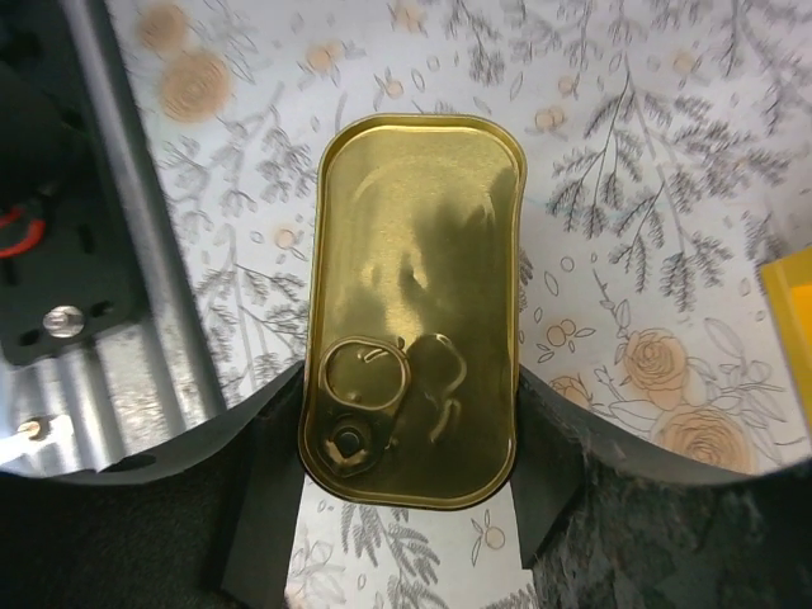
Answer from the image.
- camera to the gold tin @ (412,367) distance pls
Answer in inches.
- 4.9 in.
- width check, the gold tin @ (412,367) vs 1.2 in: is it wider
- Yes.
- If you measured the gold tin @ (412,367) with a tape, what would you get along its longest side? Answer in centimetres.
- 10.1 cm.
